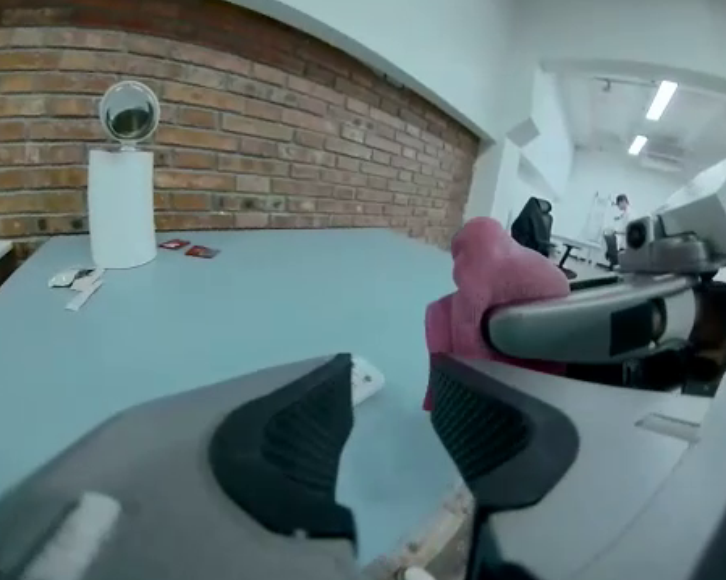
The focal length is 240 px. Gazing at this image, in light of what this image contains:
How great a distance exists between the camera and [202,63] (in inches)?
16.59

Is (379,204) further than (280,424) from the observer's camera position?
Yes

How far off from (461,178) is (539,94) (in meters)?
0.911

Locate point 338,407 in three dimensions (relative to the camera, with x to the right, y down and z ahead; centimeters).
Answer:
(-1.2, 5.7, 11.7)

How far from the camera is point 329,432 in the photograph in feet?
0.366

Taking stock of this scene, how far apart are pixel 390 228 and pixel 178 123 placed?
0.960 metres

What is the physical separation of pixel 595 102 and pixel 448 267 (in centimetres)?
402.8

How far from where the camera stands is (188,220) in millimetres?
616

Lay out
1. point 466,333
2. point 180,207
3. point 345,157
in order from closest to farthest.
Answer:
point 466,333
point 180,207
point 345,157

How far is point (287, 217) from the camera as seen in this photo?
0.813m

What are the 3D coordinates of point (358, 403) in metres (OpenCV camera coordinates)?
(-0.006, 0.117, 0.250)

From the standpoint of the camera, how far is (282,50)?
515 mm

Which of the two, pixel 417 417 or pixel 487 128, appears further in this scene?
pixel 487 128

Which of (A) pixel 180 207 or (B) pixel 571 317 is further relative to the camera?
(A) pixel 180 207

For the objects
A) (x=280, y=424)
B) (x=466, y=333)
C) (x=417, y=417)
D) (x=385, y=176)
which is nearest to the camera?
(x=280, y=424)

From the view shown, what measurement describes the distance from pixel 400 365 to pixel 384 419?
87mm

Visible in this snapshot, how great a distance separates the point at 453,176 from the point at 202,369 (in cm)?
156.2

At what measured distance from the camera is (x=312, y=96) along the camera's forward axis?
654 millimetres

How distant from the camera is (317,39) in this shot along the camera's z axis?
54.8 cm

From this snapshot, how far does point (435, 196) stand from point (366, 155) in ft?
1.960

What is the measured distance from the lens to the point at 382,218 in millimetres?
1116

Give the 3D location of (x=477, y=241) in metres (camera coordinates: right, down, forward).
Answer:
(0.065, -0.026, 0.126)

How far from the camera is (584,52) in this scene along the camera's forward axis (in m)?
0.712
